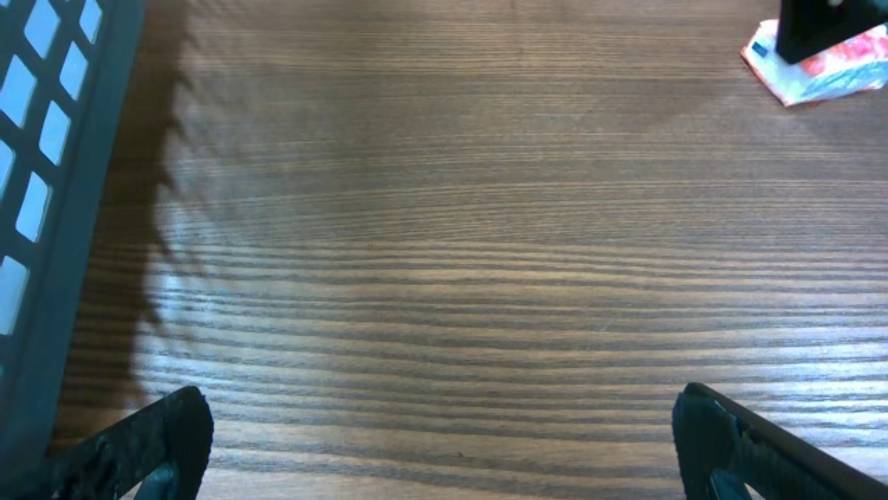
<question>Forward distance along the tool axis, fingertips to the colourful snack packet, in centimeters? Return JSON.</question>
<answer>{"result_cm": 22.2}</answer>
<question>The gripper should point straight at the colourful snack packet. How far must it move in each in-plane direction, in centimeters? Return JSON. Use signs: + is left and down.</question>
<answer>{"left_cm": -24.4, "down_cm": -5.1}</answer>
